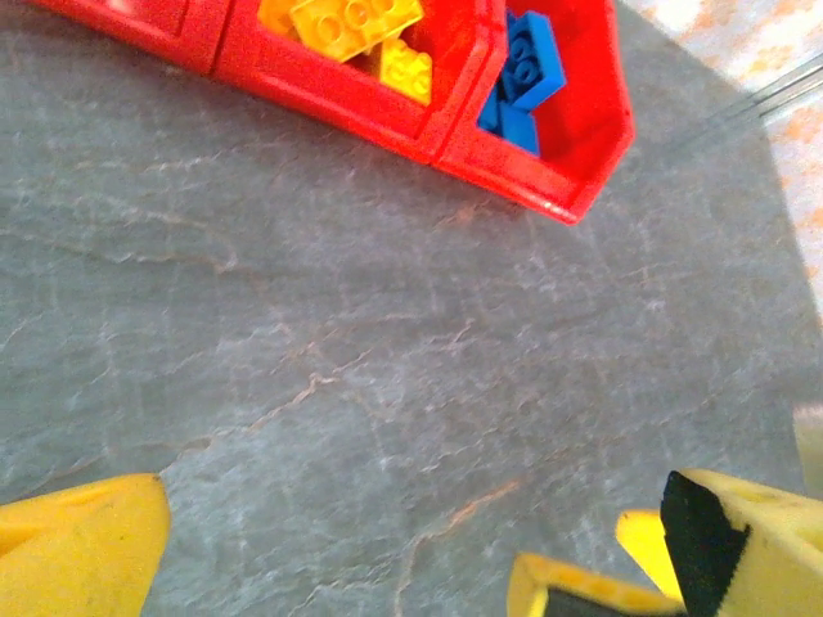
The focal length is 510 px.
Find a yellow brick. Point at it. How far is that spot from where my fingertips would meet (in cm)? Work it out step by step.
Where the fingertips would meet: at (411, 496), depth ~ 9.4 cm
Yellow brick: at (404, 67), depth ~ 27.2 cm
Forward = object depth - fingertip depth = 27.2 - 9.4 = 17.8 cm
Right of the fingertips ~ -0.2 cm
Down from the fingertips ~ -16.6 cm
Total distance = sqrt(forward**2 + right**2 + down**2) = sqrt(17.8**2 + (-0.2)**2 + (-16.6)**2) = 24.3 cm
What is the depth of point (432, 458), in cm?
26.5
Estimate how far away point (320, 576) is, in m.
0.22
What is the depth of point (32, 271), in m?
0.19
